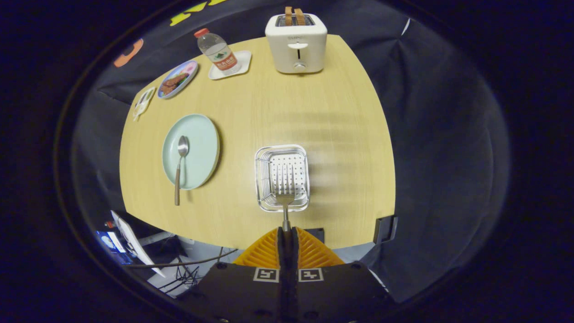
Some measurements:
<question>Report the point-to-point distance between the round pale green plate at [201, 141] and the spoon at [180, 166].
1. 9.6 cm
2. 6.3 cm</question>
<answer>1</answer>
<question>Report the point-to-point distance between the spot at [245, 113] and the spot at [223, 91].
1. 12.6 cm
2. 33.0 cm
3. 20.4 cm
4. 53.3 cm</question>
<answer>1</answer>
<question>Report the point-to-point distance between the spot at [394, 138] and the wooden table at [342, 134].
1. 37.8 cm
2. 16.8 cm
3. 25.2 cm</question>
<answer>2</answer>
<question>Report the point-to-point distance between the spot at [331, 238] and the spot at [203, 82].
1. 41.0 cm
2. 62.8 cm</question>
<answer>2</answer>
